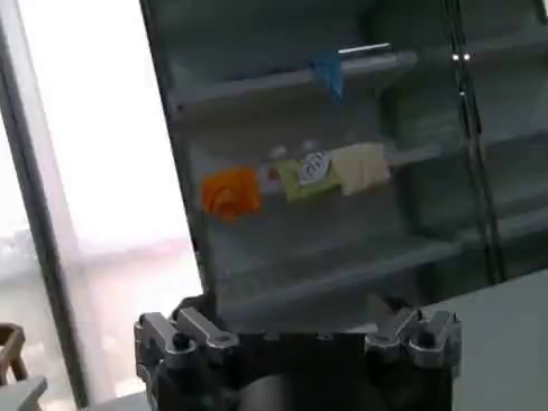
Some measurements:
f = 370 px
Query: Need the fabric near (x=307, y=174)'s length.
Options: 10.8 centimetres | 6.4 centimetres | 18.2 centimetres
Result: 18.2 centimetres
